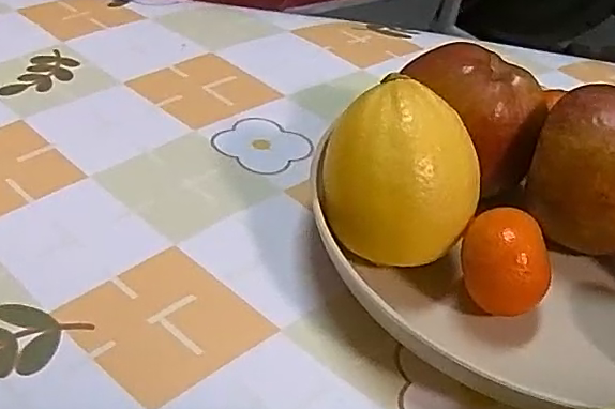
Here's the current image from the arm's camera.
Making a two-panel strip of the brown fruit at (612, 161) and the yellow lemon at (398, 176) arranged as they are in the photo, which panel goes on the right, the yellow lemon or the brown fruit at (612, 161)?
the brown fruit
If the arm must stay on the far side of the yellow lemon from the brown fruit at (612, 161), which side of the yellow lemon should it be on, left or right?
left
